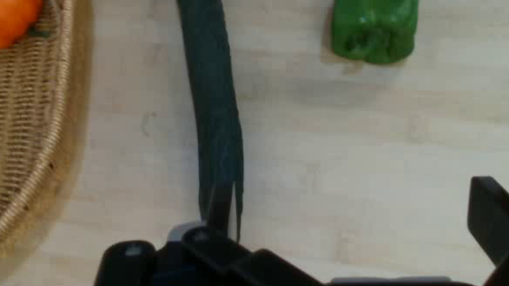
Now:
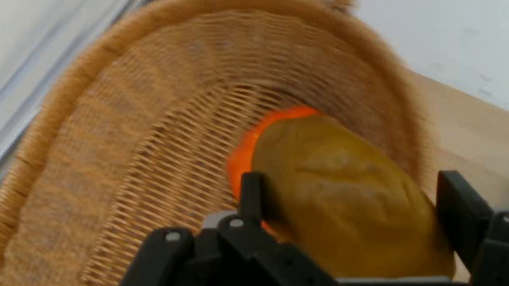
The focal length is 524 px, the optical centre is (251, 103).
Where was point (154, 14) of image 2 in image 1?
out of view
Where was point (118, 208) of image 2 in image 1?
out of view
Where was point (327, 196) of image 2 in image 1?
out of view
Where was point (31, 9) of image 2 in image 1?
out of view
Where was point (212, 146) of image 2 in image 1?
out of view
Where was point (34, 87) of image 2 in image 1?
out of view
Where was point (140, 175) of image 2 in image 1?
out of view
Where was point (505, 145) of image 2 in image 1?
out of view
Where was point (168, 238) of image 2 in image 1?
on the gripper
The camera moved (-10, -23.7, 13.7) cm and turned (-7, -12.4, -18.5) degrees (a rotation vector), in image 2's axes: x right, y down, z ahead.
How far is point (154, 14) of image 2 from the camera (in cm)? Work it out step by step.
In image 1: out of view, so can't triangulate
Depth ≈ 36.7 cm
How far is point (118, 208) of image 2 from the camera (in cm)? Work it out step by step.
In image 1: out of view, so can't triangulate
Depth ≈ 39.1 cm
